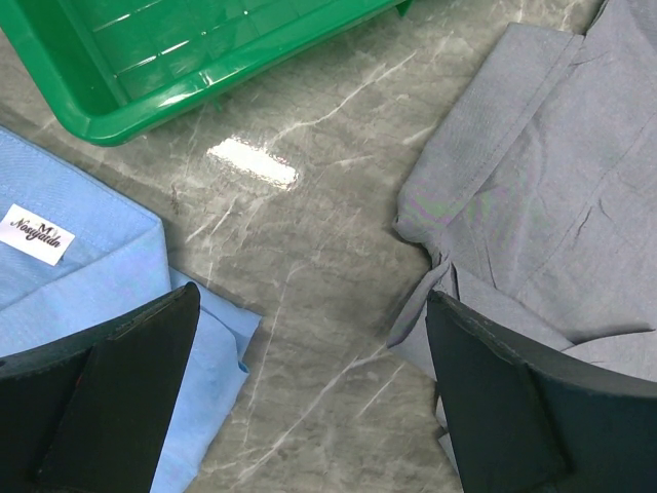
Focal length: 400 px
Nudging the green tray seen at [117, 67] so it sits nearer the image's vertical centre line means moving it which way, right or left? right
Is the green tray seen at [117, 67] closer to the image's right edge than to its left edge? no
